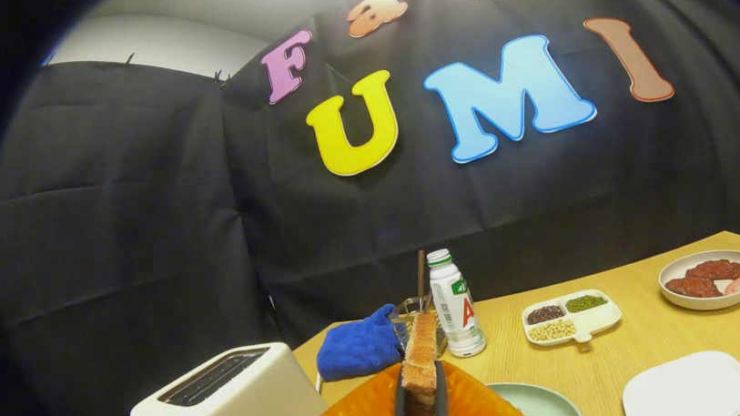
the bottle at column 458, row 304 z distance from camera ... 41.4 cm
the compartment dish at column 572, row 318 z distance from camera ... 36.3 cm
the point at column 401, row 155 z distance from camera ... 74.4 cm
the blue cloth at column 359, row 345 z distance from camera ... 47.6 cm
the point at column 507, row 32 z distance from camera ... 56.1 cm
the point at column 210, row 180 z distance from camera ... 103.5 cm
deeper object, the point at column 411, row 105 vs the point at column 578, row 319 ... the point at column 411, row 105
